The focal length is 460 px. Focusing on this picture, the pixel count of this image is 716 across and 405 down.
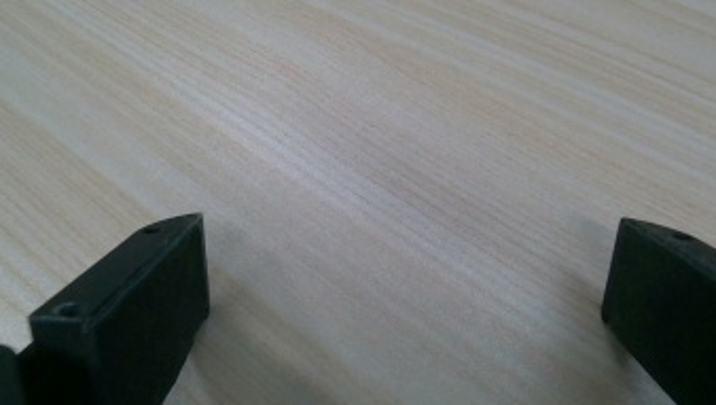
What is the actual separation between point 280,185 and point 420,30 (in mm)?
67

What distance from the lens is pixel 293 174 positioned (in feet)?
0.39

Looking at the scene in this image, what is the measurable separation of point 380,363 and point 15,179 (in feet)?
0.34

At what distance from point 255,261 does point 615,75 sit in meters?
0.11

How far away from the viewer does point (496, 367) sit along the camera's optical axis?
0.10 m

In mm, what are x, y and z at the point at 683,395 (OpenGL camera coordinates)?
(49, -29, -69)

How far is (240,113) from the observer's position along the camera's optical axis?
5.00 inches

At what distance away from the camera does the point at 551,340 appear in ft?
0.32

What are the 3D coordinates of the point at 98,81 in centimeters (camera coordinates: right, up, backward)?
(-7.5, 3.5, -13.3)

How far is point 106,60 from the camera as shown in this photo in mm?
137

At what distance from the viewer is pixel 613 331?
3.80 inches

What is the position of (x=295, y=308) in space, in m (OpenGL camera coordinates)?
(-0.014, -0.023, -0.101)

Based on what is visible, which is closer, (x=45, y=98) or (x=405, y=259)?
(x=405, y=259)

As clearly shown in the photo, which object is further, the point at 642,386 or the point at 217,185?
the point at 217,185

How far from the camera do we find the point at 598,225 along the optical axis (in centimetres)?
11.0

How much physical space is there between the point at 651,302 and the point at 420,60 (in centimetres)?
9.0

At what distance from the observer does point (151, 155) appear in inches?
4.75

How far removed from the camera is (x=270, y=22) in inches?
5.68

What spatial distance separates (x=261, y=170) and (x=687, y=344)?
3.69 inches

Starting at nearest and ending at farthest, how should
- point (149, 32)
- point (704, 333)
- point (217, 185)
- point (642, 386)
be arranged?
1. point (704, 333)
2. point (642, 386)
3. point (217, 185)
4. point (149, 32)

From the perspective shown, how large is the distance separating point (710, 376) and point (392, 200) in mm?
69

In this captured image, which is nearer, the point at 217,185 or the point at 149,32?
the point at 217,185

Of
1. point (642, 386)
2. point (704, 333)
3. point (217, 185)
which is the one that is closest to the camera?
point (704, 333)
